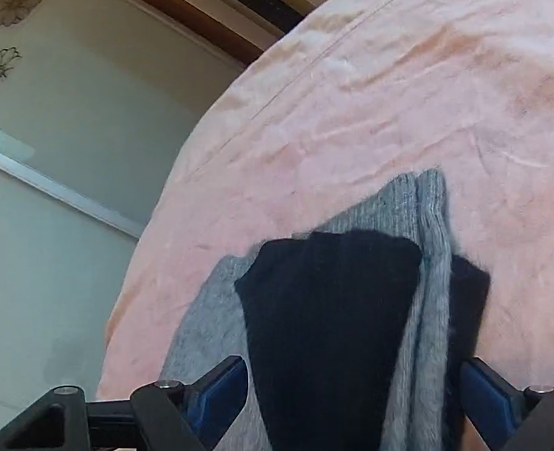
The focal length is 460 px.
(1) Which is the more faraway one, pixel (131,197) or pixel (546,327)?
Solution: pixel (131,197)
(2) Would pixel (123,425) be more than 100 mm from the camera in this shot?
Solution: No.
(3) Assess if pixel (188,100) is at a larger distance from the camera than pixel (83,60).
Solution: Yes.
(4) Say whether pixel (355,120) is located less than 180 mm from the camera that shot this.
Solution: No.
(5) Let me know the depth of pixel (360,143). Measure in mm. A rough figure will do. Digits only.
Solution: 290
